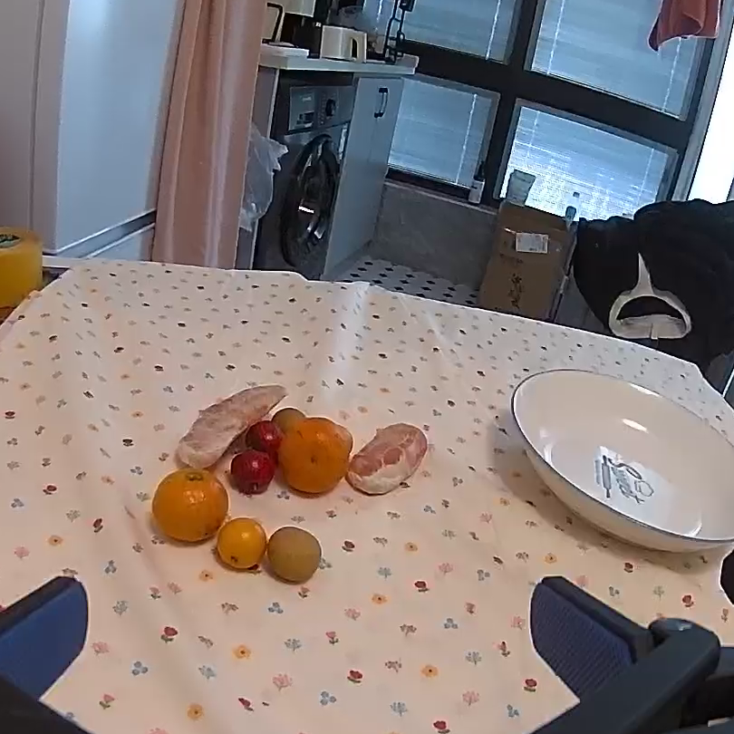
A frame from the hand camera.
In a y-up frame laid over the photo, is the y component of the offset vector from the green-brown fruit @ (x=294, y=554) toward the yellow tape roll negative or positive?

positive

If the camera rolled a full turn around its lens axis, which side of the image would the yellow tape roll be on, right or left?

left

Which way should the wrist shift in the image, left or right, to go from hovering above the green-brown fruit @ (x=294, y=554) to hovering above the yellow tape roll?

left

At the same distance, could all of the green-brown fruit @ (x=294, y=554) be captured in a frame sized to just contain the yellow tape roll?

yes

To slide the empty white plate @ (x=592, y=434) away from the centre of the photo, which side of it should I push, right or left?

left

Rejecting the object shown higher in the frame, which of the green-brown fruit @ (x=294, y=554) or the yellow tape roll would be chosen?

the green-brown fruit

